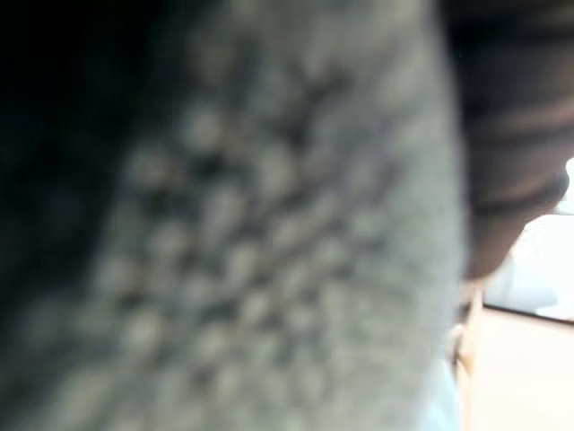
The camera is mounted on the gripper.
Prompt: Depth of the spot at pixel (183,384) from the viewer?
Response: Roughly 4.1 cm from the viewpoint.

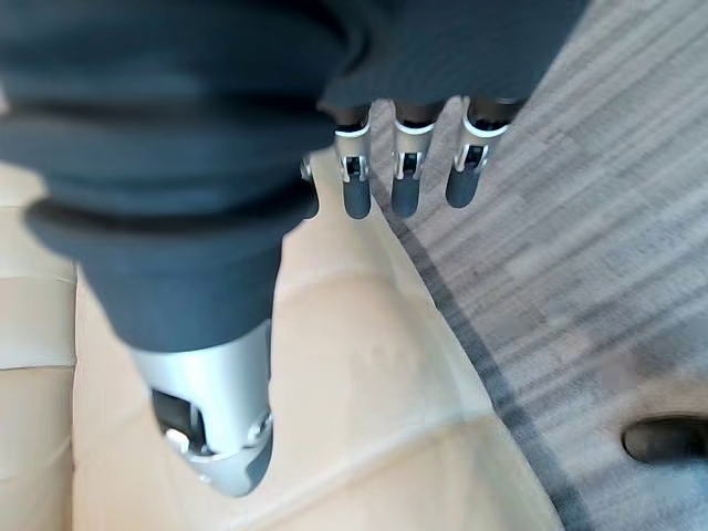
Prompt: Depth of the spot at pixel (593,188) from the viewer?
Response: Roughly 63.3 cm from the viewpoint.

